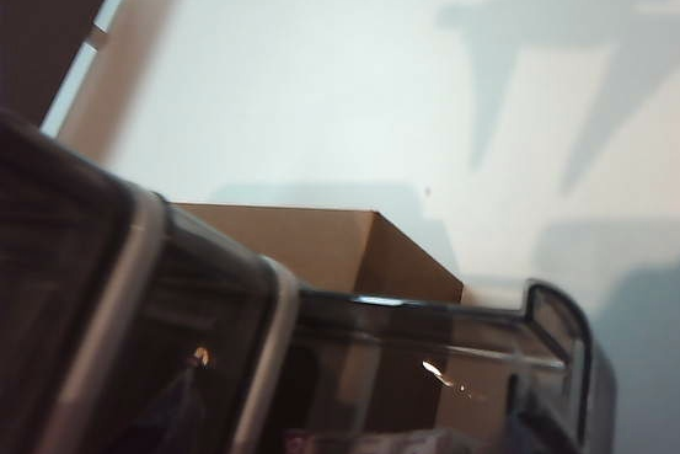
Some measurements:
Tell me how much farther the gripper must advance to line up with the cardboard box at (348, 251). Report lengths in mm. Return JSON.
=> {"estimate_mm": 120}
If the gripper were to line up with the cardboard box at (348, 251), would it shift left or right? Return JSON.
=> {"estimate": "left"}
